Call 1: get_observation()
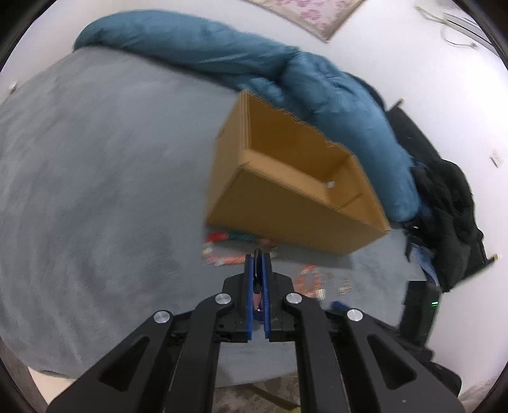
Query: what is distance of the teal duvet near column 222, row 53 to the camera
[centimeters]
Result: 44.7
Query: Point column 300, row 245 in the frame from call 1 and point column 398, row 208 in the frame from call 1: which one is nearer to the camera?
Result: point column 300, row 245 in the frame from call 1
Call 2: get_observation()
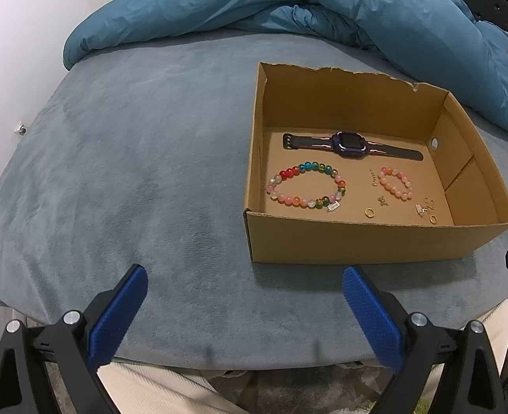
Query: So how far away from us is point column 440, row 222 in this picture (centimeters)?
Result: 26.0
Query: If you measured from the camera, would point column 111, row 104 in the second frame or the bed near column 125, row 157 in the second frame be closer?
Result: bed near column 125, row 157 in the second frame
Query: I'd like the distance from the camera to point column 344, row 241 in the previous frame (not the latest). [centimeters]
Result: 30.6
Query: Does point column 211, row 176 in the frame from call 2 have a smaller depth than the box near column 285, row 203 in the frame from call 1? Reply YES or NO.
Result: NO
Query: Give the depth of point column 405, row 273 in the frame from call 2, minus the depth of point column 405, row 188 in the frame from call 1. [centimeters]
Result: -41.2
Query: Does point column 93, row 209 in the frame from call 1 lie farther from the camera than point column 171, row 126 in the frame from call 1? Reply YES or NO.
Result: NO
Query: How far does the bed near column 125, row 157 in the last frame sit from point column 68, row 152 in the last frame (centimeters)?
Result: 15.5
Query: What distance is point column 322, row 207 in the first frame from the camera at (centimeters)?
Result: 22.1
